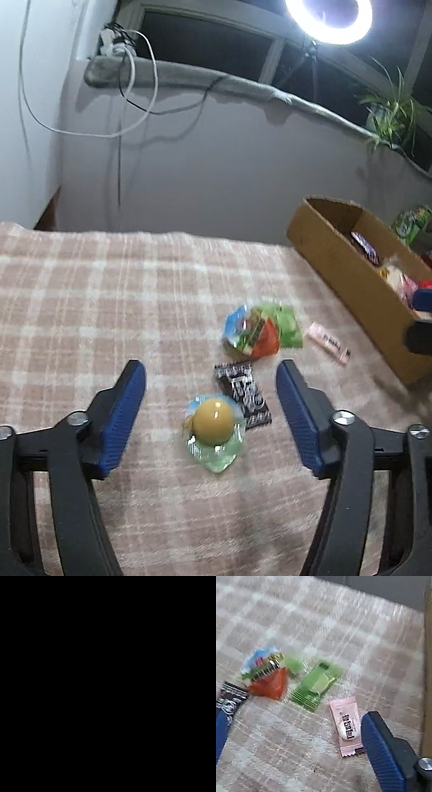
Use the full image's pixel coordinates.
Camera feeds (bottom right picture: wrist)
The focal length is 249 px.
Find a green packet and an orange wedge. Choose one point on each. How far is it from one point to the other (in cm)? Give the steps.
Green packet: at (316, 685), depth ~ 20.5 cm
Orange wedge: at (271, 685), depth ~ 20.4 cm
Difference across the image ~ 3.7 cm
Depth difference = 20.5 - 20.4 = 0.1 cm
Total distance = sqrt(difference across the image**2 + depth difference**2) = sqrt(3.7**2 + 0.1**2) = 3.7 cm
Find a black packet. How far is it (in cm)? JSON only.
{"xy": [231, 702], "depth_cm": 20.3}
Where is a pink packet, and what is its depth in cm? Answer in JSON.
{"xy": [346, 727], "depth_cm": 18.1}
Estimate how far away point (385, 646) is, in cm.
22.2
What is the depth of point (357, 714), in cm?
18.5
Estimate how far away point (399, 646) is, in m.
0.219
